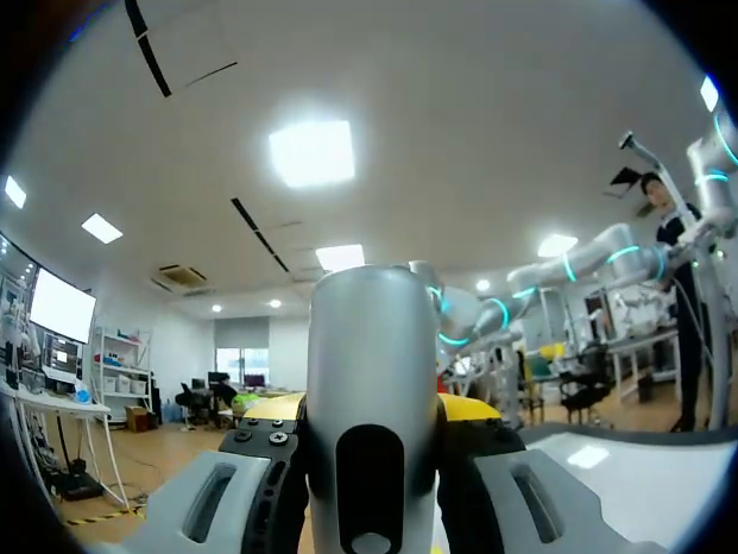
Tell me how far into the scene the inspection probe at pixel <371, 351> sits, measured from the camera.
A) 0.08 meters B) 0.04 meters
A
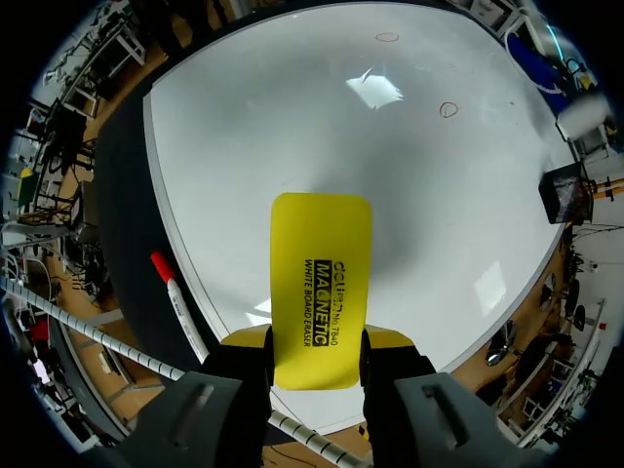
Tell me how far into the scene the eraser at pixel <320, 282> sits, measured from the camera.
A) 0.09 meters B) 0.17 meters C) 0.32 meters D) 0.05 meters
A
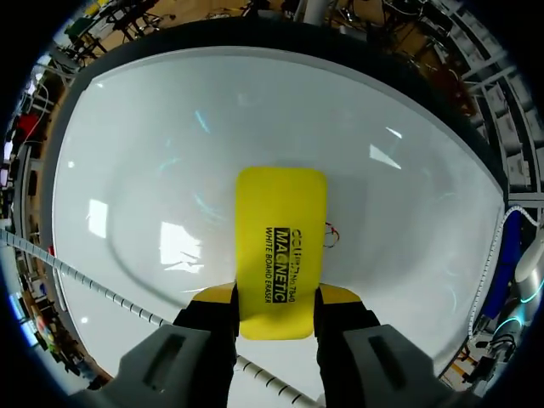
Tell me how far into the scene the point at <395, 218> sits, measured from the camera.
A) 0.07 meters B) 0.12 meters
B
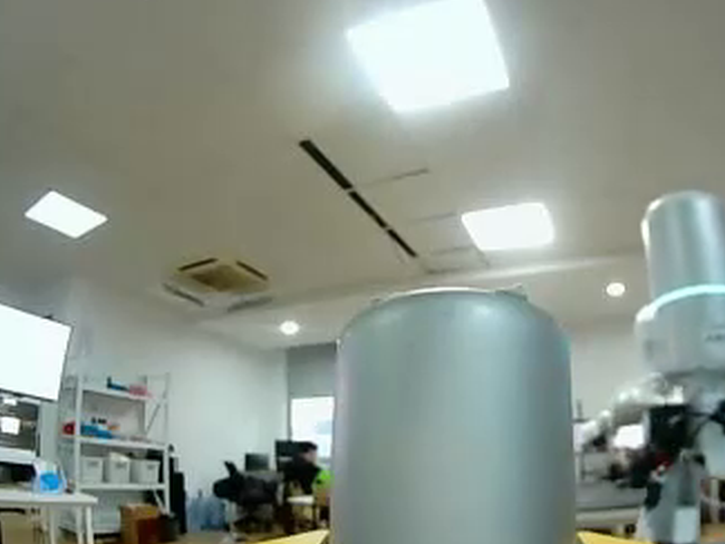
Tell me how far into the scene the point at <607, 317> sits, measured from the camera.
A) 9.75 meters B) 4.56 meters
B
